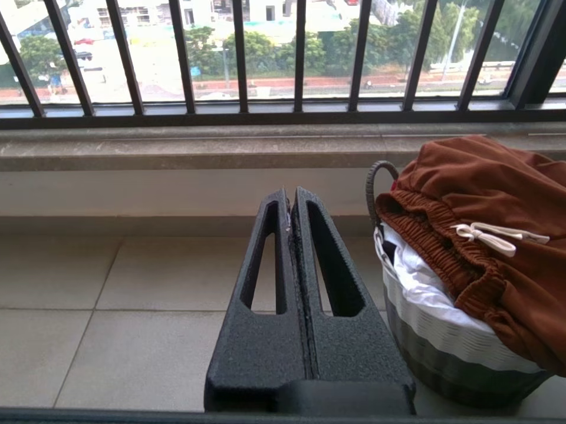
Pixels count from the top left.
The spot at pixel 432,212 and the white liner @ 444,330 are 161 mm apart.
The distance between the lens and the white liner @ 444,330 is 525 mm.
The distance between the lens and the spot at pixel 534,267 is 511 mm.
The 3D distance between the spot at pixel 448,47 and the spot at pixel 534,267 comes to 556 mm.
The spot at pixel 432,212 is at a depth of 562 mm.
The range from the camera to the spot at pixel 117,121 is 901 mm.
In this photo, of the spot at pixel 448,47 and the spot at pixel 352,216, the more distant one is the spot at pixel 352,216.
